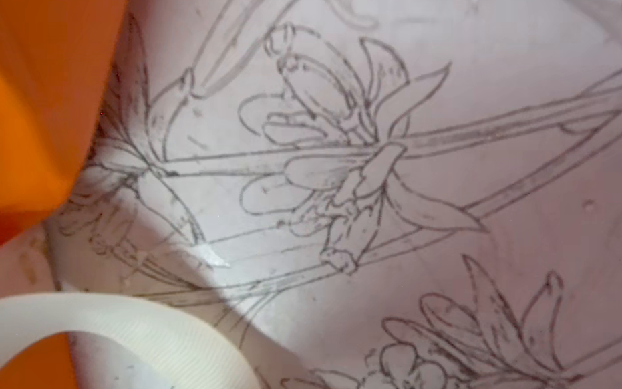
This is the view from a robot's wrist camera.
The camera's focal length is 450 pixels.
Is it point (6, 51) or point (275, 87) that's farther from the camera? Answer: Point (275, 87), by depth.
how far between point (275, 87) and point (483, 253)
Use inches. Roughly is fine. Answer: Estimated: 2 inches.
Depth reading at point (483, 253)? Use inches. Roughly is fine. Answer: It's about 3 inches away.
Looking at this photo, what's the depth of point (480, 206)? Use inches. Roughly is fine. Answer: It's about 3 inches away.
Point (588, 293) is how far from point (300, 159)? Use inches. Roughly is fine. Answer: I get 2 inches.
depth of point (300, 159)
Use inches. Roughly is fine. Answer: Roughly 4 inches.
please estimate depth for point (588, 293)
Use inches. Roughly is fine. Answer: Somewhere near 3 inches.
How far does point (87, 77) lie from the point of view of this shot? Use inches. Roughly is fine. Answer: Looks like 3 inches.
